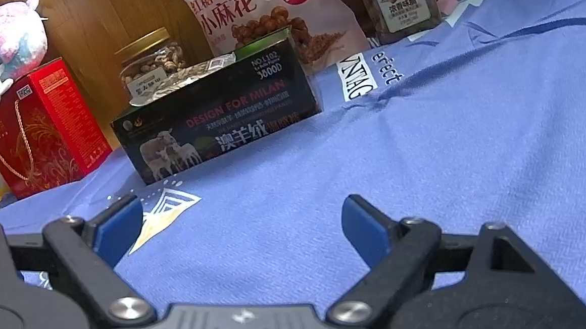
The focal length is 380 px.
Q: Is the dark box at (251, 98) small enough across to fit a 0.05 meters opening?
A: No.
Q: Where along the depth axis is the blue cloth at (518, 114), counting from the camera in metres?
A: 0.195 meters.
